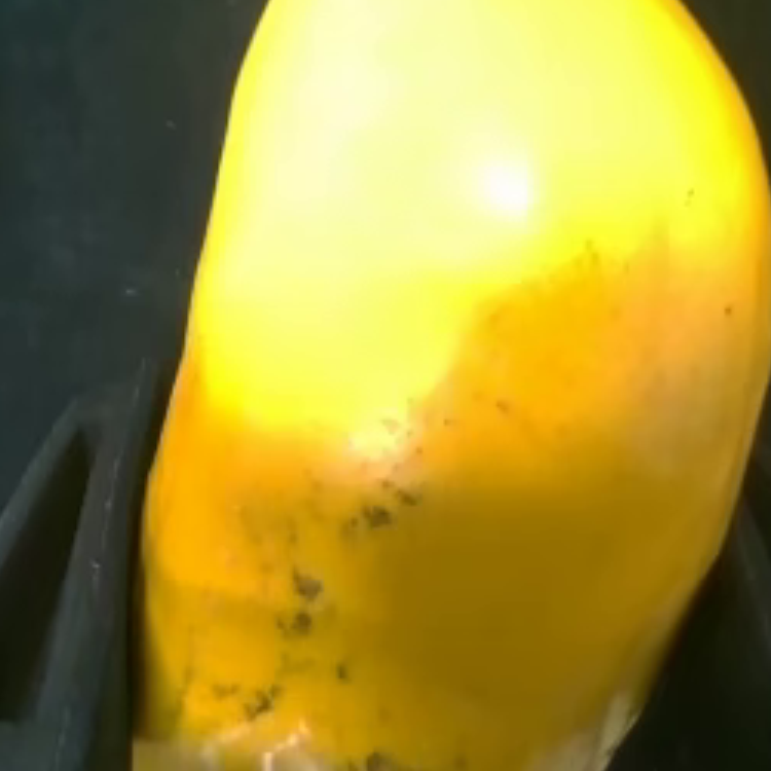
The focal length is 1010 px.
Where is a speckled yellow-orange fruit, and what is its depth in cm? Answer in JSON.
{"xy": [451, 417], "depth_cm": 8.5}
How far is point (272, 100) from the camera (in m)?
0.090
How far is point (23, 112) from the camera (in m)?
0.114
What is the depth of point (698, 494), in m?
0.093
